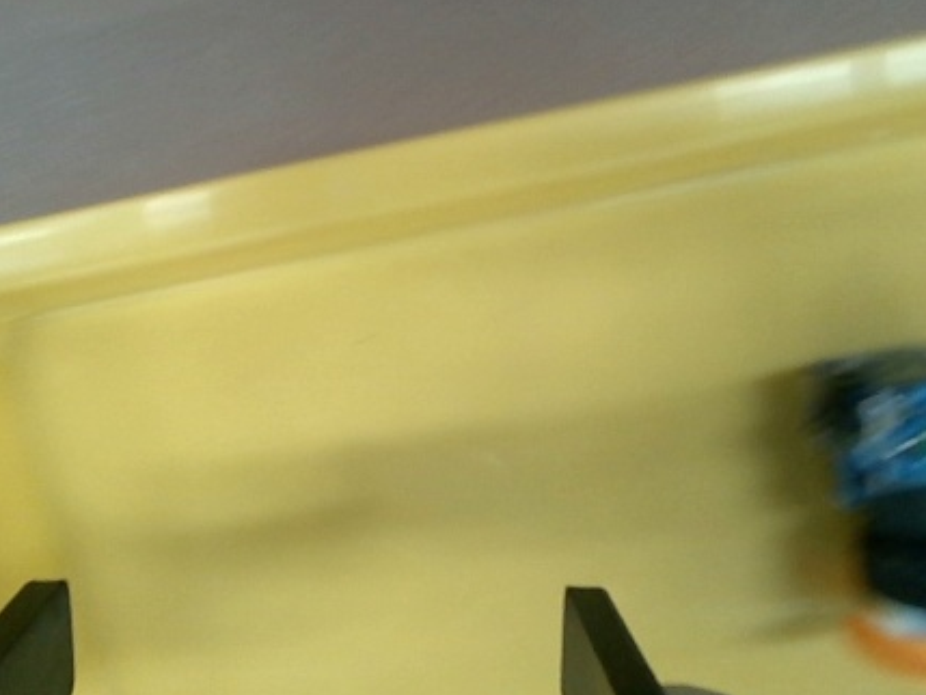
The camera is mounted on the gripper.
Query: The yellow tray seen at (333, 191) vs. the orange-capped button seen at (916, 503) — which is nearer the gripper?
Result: The yellow tray
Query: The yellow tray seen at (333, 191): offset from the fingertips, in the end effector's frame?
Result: 0.1 cm to the right, 8.1 cm up and 2.9 cm forward
